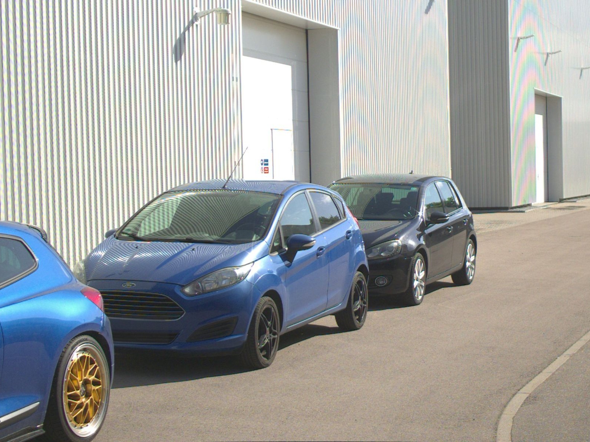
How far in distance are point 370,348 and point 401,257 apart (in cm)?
296

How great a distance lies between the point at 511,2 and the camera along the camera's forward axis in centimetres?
4259

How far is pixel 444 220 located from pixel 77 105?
4.93 meters

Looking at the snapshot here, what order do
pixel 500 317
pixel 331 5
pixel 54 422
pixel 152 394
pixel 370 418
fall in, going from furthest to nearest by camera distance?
1. pixel 331 5
2. pixel 500 317
3. pixel 152 394
4. pixel 370 418
5. pixel 54 422

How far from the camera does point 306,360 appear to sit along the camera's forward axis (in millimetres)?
10631

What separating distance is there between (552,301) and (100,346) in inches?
356

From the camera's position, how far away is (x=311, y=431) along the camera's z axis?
7.71 meters

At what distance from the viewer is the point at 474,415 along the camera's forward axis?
27.1 feet

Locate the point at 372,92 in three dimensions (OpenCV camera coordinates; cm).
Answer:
(167, -278, 2738)

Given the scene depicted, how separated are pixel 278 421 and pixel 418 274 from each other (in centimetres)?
624

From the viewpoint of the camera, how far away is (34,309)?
6709mm

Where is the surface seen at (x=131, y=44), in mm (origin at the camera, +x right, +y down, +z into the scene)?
(-2264, -2425, 17477)

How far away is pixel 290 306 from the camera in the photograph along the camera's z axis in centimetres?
1027

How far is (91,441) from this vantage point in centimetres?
709

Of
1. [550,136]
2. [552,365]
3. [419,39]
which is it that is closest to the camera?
[552,365]

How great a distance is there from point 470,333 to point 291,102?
513 inches

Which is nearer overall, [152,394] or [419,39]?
[152,394]

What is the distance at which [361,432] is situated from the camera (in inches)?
307

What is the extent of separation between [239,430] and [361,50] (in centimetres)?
1968

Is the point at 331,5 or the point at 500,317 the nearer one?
the point at 500,317

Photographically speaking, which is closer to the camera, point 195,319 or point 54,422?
point 54,422

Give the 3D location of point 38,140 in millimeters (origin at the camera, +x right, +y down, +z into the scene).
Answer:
(-3095, -962, 15267)

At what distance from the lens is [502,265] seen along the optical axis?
2039cm
